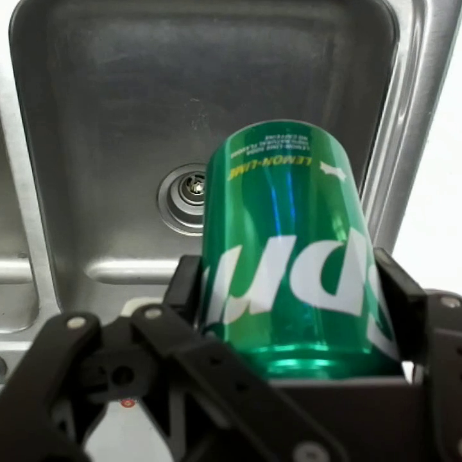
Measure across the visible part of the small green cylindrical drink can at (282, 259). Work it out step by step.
Physical span ≈ 5.2 cm
Endpoints: (204, 279), (369, 238)
Apparent span = √((369 - 204)² + (279 - 238)²) = 170 px
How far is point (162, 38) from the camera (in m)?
0.541
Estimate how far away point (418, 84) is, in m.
0.450
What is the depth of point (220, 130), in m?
0.606
